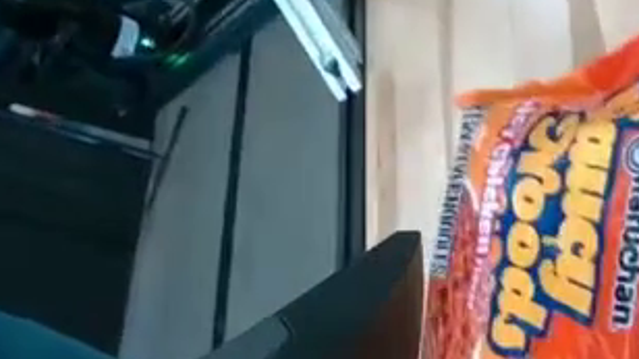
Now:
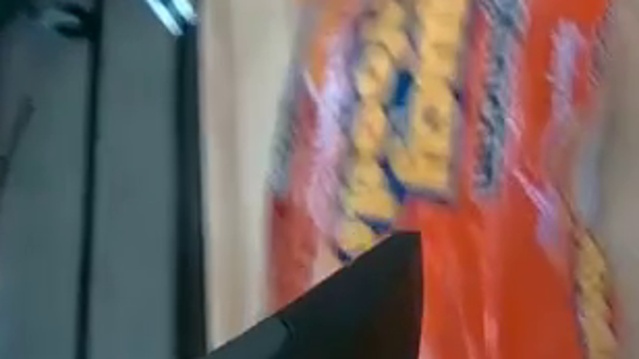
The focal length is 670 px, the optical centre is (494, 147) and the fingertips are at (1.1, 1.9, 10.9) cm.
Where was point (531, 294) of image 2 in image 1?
out of view
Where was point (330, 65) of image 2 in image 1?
[492, 185]
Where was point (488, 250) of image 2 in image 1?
out of view
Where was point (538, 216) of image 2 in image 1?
out of view
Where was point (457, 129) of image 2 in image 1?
[599, 266]
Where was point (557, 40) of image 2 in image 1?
out of view
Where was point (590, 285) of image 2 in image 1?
out of view
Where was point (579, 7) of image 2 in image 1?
out of view
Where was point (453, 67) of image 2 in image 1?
[598, 212]
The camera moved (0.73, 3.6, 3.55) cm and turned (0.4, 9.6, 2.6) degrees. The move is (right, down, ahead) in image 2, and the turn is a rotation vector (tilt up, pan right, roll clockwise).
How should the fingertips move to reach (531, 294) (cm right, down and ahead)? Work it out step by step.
Same point in image 1: out of view, so can't triangulate
Estimated depth ≈ 13.5 cm
Right of the camera = (x - centre x) · depth / focal length = (531 - 494) · 13.5 / 670 = 0.7 cm
Down from the camera = (y - centre y) · depth / focal length = (294 - 147) · 13.5 / 670 = 3.0 cm
Offset = (right, down, depth) - fingertips = (0.7, 3.0, 13.5) - (1.1, 1.9, 10.9) = (-0.4, 1.1, 2.6) cm
Between the fingers? no
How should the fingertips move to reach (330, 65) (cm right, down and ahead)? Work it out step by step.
Same point in image 1: (492, 185)
Lens distortion: small
Corrected for the turn = (492, 185) rotated by (-0.4, -9.6, -2.6) degrees = (381, 193)
Shift in y = 193 - 65 = 128 px
Pixels from centre = 193 - 147 = 46 px
Depth = (focal length · move down - pixels from centre · move ahead) / shift = (670 · 3.6 - 46 · 3.55) / 128 = (2412 - 163.3) / 128 = 2248.7 / 128 = 17.6 cm
Right of the camera = (x - centre x) · depth / focal length = (330 - 494) · 17.6 / 670 = -4.3 cm
Down from the camera = (y - centre y) · depth / focal length = (65 - 147) · 17.6 / 670 = -2.2 cm
Offset = (right, down, depth) - fingertips = (-4.3, -2.2, 17.6) - (1.1, 1.9, 10.9) = (-5.4, -4.1, 6.7) cm
Between the fingers? no
